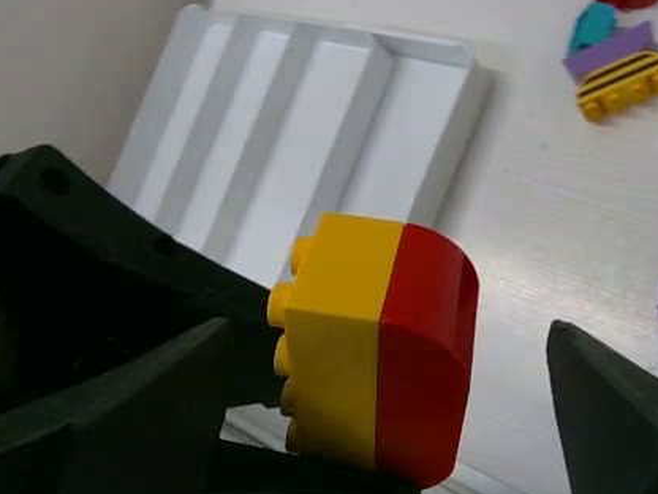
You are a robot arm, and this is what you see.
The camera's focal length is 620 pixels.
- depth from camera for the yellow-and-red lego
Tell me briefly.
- From the viewpoint of this photo, the yellow-and-red lego is 12.0 cm away.
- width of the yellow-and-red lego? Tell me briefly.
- A gripper closing on the yellow-and-red lego needs an opening of about 3.9 cm.
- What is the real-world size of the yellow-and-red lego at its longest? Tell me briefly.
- The maximum extent of the yellow-and-red lego is roughly 5.9 cm.
